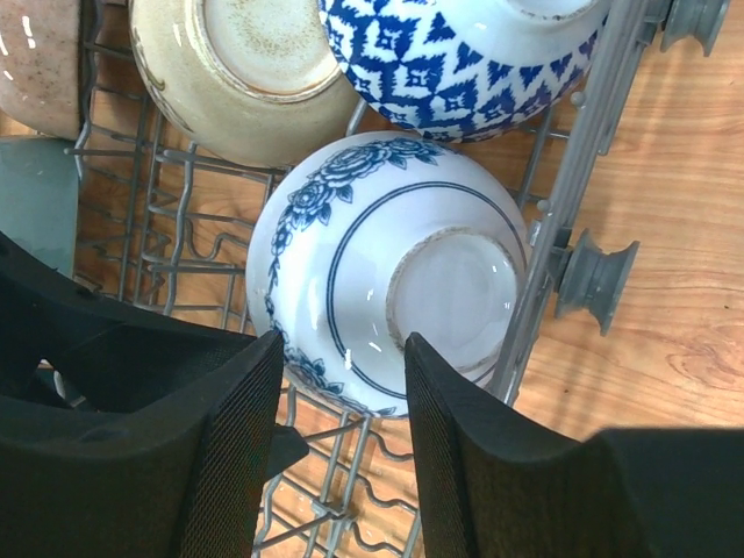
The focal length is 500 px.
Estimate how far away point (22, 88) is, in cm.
25.8
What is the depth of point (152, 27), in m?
0.184
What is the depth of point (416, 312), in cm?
15.9
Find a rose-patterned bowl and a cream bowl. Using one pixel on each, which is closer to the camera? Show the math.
Rose-patterned bowl: at (390, 249), depth ~ 15.8 cm
Cream bowl: at (252, 92), depth ~ 18.1 cm
Depths: 15.8 < 18.1
Closer: rose-patterned bowl
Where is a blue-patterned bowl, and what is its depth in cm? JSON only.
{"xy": [458, 64], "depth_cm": 15.6}
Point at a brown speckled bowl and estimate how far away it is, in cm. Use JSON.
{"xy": [9, 37], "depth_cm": 24.3}
